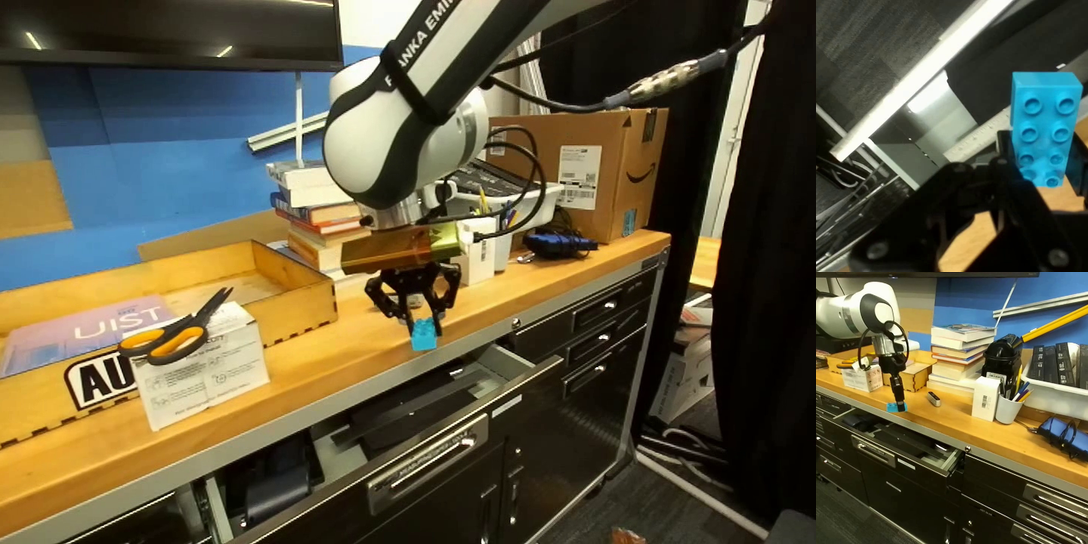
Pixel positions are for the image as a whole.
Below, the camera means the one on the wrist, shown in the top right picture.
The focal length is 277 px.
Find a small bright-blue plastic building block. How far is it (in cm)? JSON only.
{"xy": [1046, 120], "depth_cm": 14.4}
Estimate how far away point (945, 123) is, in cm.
36.7
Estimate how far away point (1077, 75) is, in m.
0.28
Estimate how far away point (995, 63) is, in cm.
28.3
